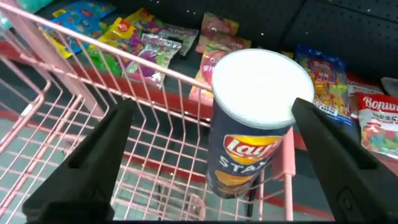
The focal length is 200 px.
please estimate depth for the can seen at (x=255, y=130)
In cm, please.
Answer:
13.4
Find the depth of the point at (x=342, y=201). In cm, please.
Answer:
8.2
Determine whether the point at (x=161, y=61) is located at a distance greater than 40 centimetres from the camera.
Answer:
yes
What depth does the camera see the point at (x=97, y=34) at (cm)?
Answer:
52.1
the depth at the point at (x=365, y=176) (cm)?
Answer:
7.6
